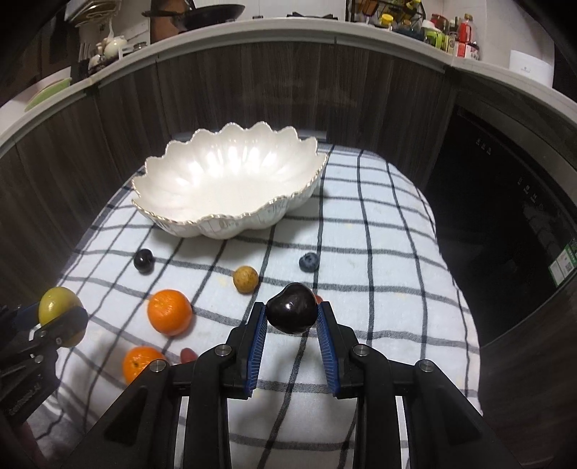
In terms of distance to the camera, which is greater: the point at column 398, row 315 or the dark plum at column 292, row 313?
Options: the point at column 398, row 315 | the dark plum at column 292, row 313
the point at column 398, row 315
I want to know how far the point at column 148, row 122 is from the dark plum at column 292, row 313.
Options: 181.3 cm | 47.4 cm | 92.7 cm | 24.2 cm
92.7 cm
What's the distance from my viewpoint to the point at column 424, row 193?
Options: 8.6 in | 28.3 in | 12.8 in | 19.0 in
28.3 in
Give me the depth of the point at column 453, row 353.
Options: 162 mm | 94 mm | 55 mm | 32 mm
162 mm
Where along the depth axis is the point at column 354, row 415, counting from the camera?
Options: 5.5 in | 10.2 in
5.5 in
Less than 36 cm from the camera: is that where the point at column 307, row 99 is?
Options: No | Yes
No
